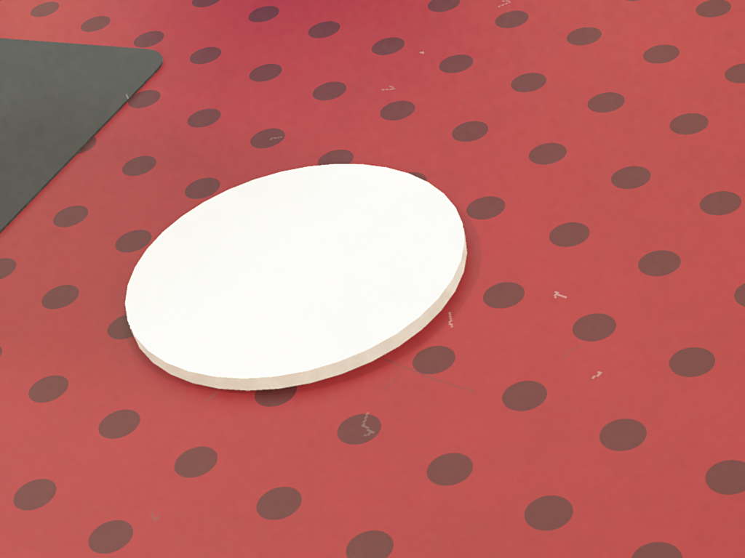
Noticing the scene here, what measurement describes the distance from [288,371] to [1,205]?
0.139 meters

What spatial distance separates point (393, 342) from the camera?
442mm

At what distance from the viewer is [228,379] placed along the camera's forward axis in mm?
442

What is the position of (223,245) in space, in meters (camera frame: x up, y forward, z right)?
(0.009, 0.488, -0.040)

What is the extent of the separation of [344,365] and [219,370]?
3.2cm

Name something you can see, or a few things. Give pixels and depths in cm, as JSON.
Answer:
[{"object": "coaster", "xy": [296, 277], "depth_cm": 46.9}]

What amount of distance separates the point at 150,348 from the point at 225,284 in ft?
0.094

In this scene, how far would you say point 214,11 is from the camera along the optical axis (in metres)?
0.608

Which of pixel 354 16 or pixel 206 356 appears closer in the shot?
pixel 206 356

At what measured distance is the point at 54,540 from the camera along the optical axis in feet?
1.358

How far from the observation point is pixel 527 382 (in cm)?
42.3

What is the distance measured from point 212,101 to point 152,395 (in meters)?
0.140

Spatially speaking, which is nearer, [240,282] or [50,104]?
[240,282]

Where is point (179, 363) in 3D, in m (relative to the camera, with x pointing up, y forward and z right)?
(-0.021, 0.450, -0.048)

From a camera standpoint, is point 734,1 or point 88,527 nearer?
point 88,527

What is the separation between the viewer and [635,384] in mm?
415

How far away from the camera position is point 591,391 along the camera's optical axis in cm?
41.6

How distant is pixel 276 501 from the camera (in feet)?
1.341
